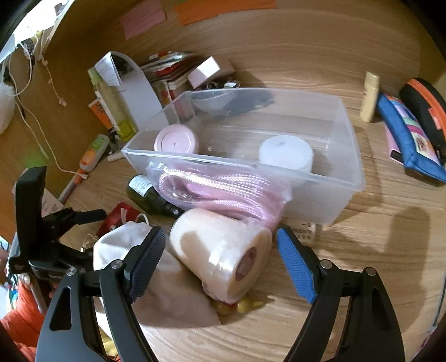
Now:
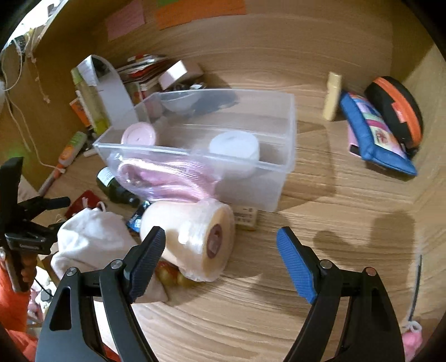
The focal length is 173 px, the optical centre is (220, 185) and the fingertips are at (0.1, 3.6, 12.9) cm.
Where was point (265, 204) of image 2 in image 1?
[324, 218]
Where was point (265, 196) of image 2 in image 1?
[327, 211]
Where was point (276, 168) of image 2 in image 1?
[346, 185]
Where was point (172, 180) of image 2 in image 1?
[226, 195]
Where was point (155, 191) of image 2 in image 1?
[205, 206]
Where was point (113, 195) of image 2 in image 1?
[150, 206]
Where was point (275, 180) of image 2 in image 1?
[341, 196]
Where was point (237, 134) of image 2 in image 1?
[286, 140]
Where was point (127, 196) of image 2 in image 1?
[170, 208]
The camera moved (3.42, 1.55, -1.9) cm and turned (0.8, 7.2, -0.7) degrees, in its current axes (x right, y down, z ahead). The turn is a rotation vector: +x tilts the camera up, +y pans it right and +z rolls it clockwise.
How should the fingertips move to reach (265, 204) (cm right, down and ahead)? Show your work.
Same point in image 1: (324, 218)
Lens distortion: too large to triangulate
Depth by eye ≈ 17.2 cm
Right of the camera ≈ 4.6 cm
Down from the camera ≈ 2.0 cm
From the fingertips = (right, down, depth) - fingertips = (4.6, 2.0, 17.2) - (0.1, 3.6, 12.9) = (4.5, -1.6, 4.3) cm
Would closing now pinch that exact spot? no
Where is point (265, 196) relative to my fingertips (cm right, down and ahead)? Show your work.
Same point in image 1: (327, 211)
Lens distortion: too large to triangulate
Depth by eye ≈ 16.1 cm
Right of the camera = (x - centre x) · depth / focal length = (265 - 220) · 16.1 / 173 = 4.2 cm
Down from the camera = (y - centre y) · depth / focal length = (196 - 185) · 16.1 / 173 = 1.0 cm
From the fingertips = (right, down, depth) - fingertips = (4.2, 1.0, 16.1) - (0.1, 3.6, 12.9) = (4.1, -2.6, 3.2) cm
Would closing now pinch that exact spot? no
